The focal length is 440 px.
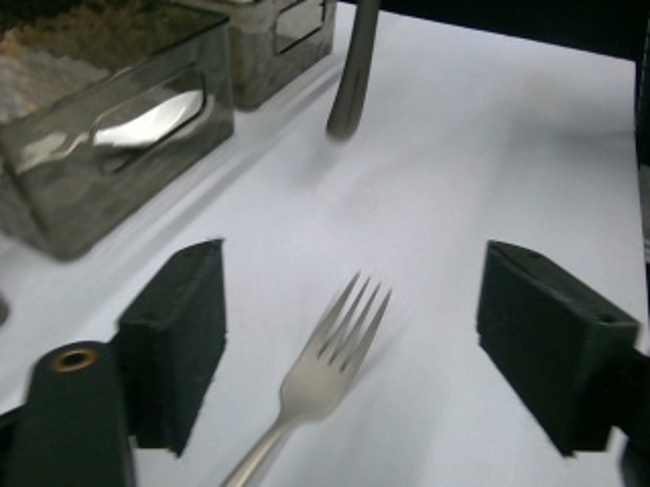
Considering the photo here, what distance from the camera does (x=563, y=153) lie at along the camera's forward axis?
322 mm

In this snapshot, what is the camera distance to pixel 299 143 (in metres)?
0.309

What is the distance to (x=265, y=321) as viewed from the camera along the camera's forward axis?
19.9 centimetres

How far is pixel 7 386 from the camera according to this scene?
0.168 meters

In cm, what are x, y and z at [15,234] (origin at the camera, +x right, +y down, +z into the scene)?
(-15.6, -0.5, 21.5)

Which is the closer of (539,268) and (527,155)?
(539,268)

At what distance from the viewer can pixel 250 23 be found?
0.288 metres

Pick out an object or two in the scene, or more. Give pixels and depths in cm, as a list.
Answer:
- fork (332, 352): 18.9 cm

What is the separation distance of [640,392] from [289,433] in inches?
4.86

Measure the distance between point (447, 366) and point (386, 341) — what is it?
0.090 feet

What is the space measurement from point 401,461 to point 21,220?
0.195 m

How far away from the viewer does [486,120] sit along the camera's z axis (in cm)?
35.1

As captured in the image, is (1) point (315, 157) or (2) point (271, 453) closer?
(2) point (271, 453)

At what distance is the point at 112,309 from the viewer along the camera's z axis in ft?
0.647

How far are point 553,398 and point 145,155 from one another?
0.218m

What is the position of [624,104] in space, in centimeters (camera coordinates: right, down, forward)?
(26.1, -12.1, 38.7)

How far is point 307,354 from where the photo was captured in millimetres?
188
